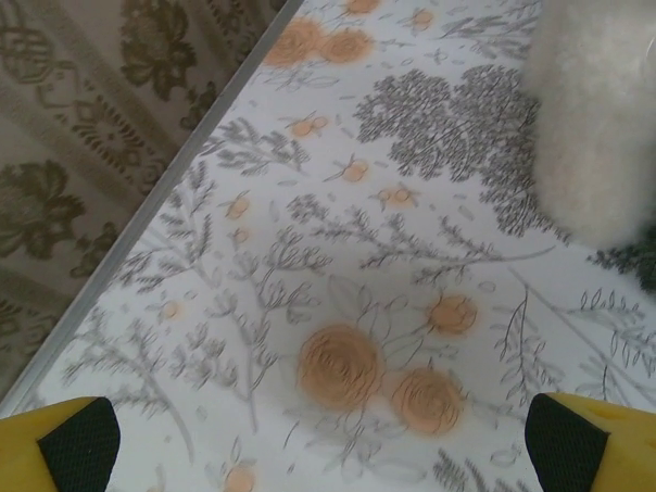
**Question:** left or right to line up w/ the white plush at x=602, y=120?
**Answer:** Right.

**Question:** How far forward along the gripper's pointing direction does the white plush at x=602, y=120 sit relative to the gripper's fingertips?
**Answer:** 8.8cm.

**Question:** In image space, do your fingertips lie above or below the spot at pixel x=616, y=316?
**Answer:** Below.

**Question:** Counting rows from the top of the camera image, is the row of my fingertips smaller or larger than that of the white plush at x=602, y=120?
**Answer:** Larger.

